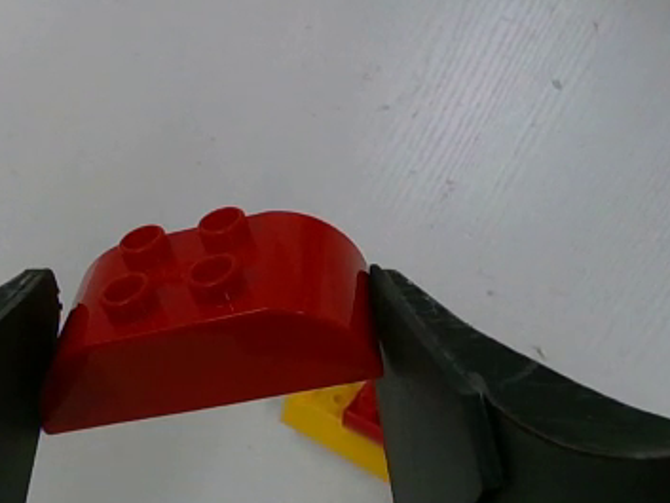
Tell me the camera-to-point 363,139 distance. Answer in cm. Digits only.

39.0

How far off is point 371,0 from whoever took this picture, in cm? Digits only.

39.3

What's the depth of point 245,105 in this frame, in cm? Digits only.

40.9

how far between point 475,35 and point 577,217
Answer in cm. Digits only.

10.3

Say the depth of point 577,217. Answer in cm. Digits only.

36.3

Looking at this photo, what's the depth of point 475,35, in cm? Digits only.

37.8

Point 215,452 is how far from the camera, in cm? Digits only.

40.4

